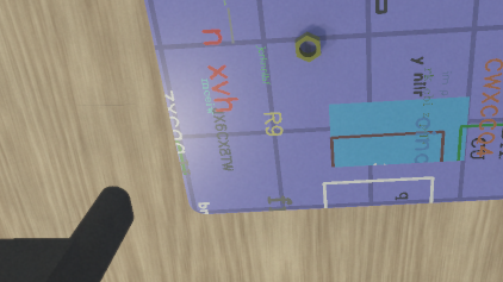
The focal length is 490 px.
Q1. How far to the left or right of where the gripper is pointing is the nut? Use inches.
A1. 0.4 in left

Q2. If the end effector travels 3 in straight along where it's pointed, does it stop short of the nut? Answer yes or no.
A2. yes

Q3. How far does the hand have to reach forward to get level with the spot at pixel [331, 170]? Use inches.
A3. around 5.6 in

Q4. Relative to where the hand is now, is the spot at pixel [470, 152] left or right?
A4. right

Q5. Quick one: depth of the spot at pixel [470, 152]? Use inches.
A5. around 11.2 in

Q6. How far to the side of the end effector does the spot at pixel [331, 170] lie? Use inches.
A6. 0.3 in right

